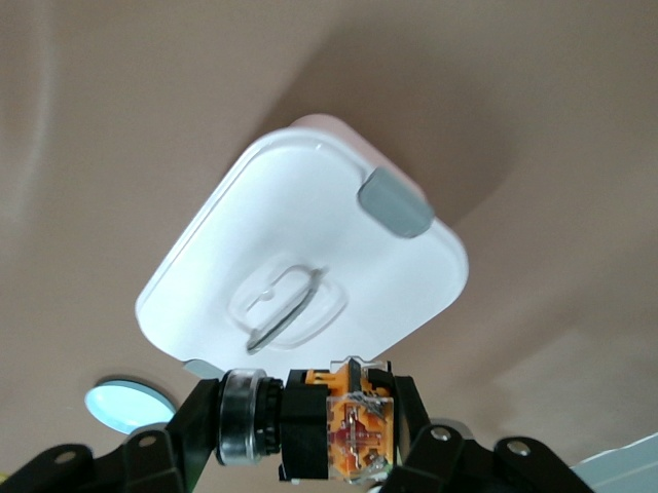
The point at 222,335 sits 431 millimetres from the camera.
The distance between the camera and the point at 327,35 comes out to 393 millimetres.
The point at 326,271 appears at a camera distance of 367 millimetres.
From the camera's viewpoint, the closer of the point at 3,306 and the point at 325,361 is the point at 325,361.
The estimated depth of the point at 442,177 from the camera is 470 millimetres.
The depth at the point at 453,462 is 99 millimetres.
